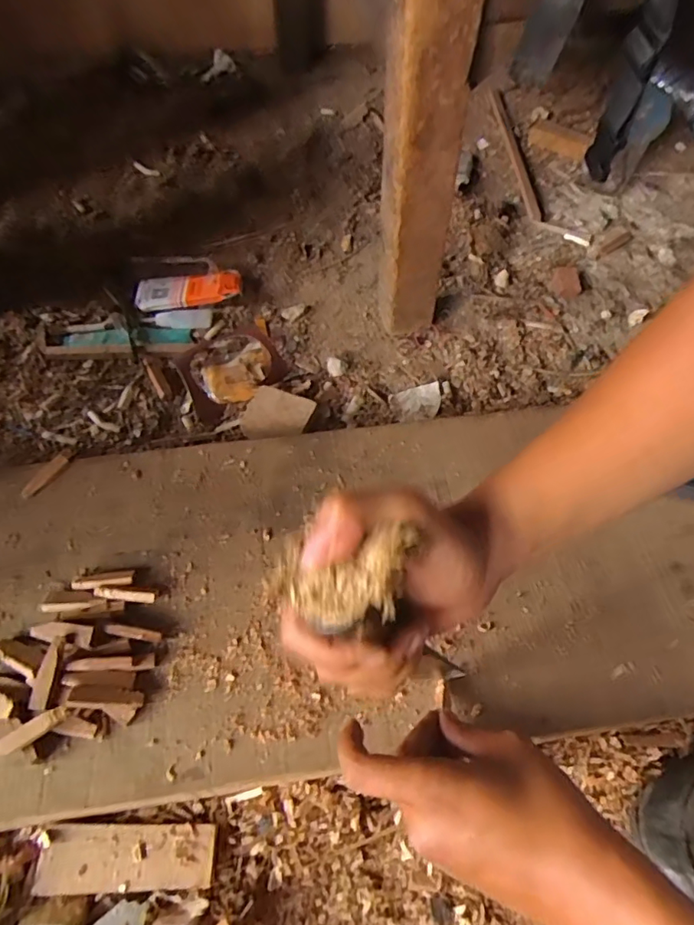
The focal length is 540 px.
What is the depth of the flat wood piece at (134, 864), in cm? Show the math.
Edge pixels: (37, 860), (213, 860)
Real size ≈ 11.4 cm
Size in the image = 213 − 37 = 176 px
Distance = focal length × real size ÷ size in the image = 540 × 11.4 ÷ 176 = 35.0 cm
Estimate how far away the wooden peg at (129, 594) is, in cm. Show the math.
Edge pixels: (93, 591), (157, 598)
Real size ≈ 4.9 cm
Size in the image = √((157 − 93)² + (598 − 591)²) = 64 px
Distance = focal length × real size ÷ size in the image = 540 × 4.9 ÷ 64 = 41.3 cm
